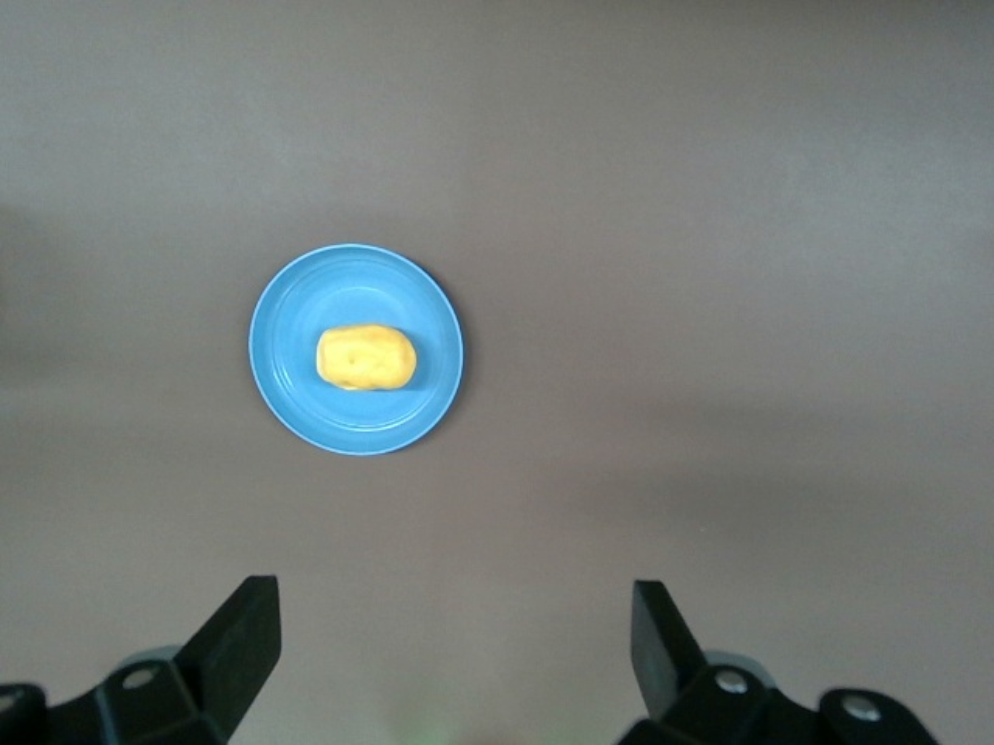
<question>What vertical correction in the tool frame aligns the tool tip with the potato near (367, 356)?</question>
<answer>34 millimeters up</answer>
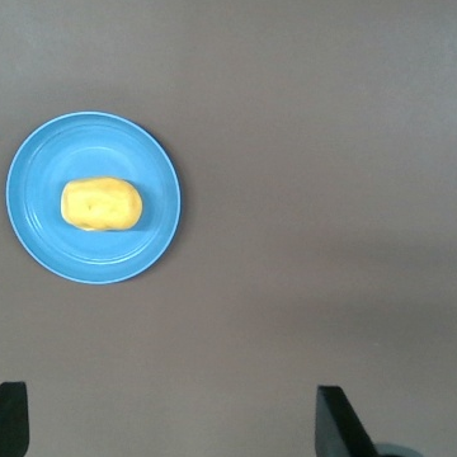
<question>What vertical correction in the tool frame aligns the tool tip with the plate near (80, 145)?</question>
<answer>96 millimeters up</answer>
